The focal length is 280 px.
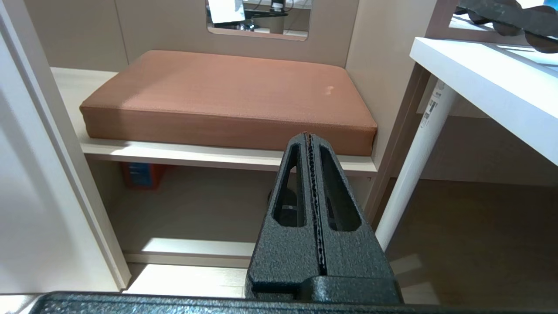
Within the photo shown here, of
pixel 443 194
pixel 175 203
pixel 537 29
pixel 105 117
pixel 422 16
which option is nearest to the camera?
pixel 537 29

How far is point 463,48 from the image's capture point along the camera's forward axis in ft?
1.42

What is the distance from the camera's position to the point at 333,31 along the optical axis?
916 mm

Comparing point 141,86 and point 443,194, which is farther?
point 443,194

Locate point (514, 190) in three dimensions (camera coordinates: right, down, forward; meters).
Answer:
(1.092, 0.139, 1.269)

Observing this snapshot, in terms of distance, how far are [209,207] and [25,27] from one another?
66.9cm

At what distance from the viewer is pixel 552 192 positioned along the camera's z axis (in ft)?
4.25

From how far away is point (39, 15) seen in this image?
34.20 inches

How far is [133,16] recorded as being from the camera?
877mm

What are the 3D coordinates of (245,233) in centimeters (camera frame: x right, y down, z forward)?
(-10.5, 23.5, 89.7)

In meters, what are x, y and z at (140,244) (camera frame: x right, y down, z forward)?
(-0.410, 0.250, 0.832)

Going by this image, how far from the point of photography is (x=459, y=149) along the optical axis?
3.958 feet

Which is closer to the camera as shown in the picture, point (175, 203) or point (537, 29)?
point (537, 29)

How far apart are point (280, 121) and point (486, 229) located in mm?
990

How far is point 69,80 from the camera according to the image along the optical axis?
2.911ft

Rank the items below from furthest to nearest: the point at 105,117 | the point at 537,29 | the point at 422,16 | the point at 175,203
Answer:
the point at 175,203 > the point at 105,117 > the point at 422,16 > the point at 537,29

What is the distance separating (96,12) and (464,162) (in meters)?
1.54

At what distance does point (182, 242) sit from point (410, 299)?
708 mm

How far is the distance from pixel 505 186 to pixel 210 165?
138.5 centimetres

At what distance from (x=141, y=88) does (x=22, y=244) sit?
0.45 m

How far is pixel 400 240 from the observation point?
990mm

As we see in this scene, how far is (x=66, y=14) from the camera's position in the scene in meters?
0.87

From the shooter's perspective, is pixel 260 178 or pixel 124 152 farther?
pixel 260 178
